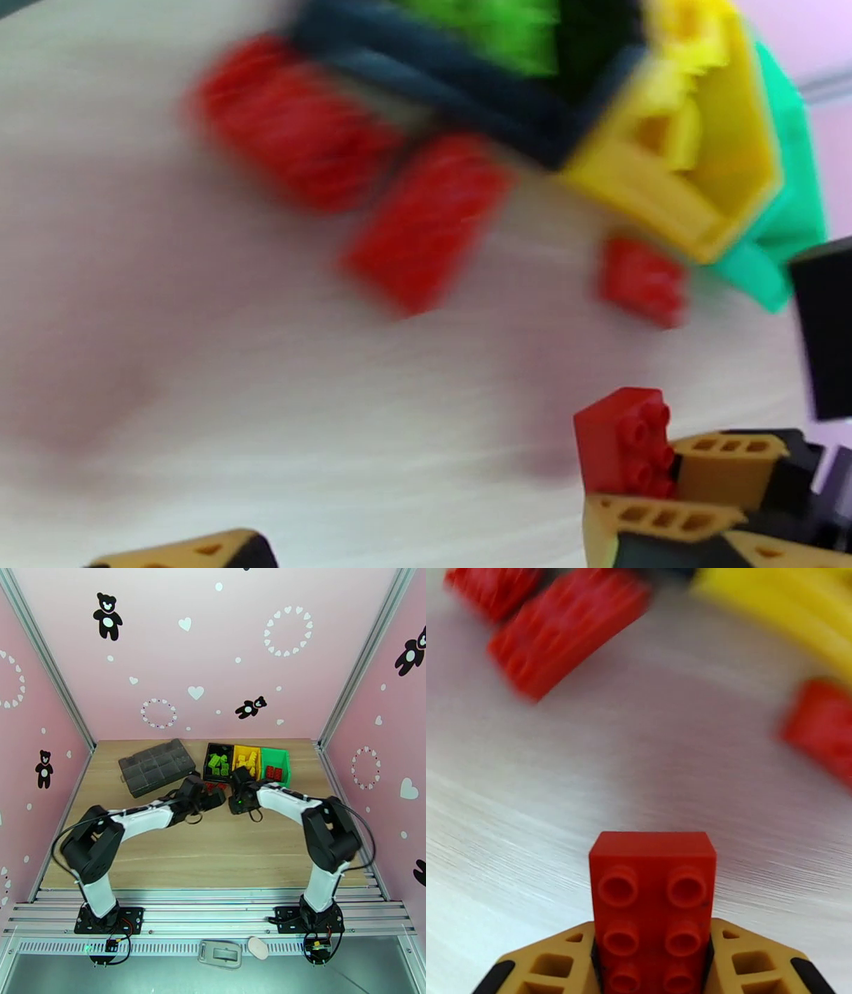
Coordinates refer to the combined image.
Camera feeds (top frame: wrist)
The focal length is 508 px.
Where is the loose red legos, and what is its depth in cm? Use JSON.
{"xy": [426, 222], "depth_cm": 16.2}
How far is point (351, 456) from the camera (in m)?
0.16
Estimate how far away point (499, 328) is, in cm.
20.2
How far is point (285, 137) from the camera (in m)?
0.13
